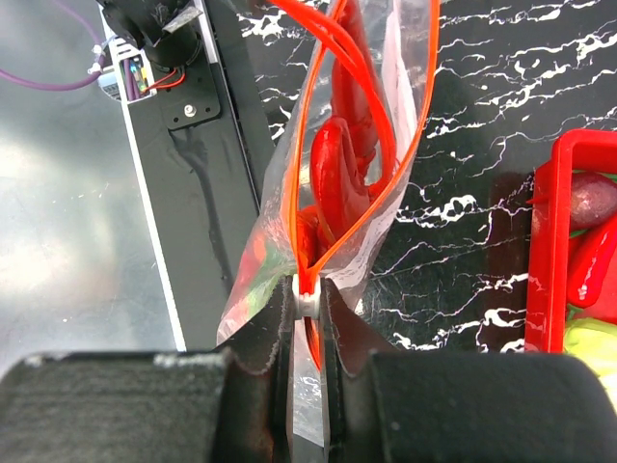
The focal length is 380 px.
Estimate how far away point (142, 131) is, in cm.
45.6
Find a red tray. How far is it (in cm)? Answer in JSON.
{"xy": [581, 149], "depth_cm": 36.5}
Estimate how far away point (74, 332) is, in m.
0.436
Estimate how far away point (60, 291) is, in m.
0.442
